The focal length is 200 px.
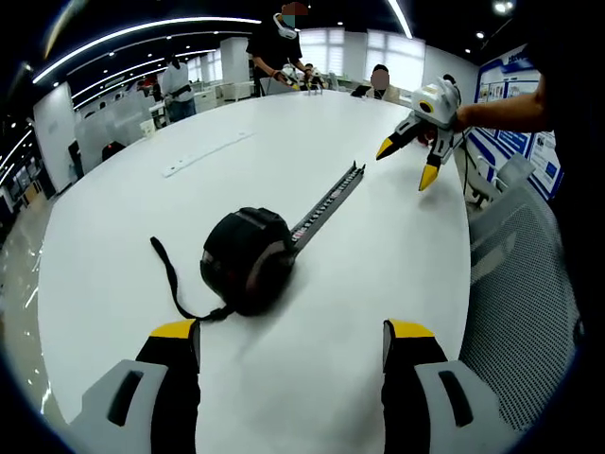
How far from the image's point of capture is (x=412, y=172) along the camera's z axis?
40.8 centimetres

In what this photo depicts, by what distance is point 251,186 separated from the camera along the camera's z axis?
13.44 inches

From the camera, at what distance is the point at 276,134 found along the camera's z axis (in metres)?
0.55

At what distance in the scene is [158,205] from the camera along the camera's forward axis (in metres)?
0.31

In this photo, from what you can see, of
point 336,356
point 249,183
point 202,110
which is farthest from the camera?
point 202,110

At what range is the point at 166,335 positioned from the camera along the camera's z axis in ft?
0.25

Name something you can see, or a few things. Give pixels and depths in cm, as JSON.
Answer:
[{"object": "blade", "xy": [326, 201], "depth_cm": 29.0}, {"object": "case", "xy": [248, 258], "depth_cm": 13.4}]

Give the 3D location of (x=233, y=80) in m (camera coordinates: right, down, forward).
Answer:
(-1.907, -4.417, 4.447)

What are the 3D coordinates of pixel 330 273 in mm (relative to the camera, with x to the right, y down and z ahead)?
(37, 49, 223)

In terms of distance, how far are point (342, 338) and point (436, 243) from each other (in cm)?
20.4

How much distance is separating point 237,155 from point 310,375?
1.490ft

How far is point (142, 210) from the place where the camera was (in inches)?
11.91

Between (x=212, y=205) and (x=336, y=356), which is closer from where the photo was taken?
(x=336, y=356)

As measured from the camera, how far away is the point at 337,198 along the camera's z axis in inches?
11.58

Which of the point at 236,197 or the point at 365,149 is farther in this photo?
the point at 365,149

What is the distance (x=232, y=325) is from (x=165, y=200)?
0.932ft

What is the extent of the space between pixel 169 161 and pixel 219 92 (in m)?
5.48

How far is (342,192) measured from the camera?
30.4 centimetres
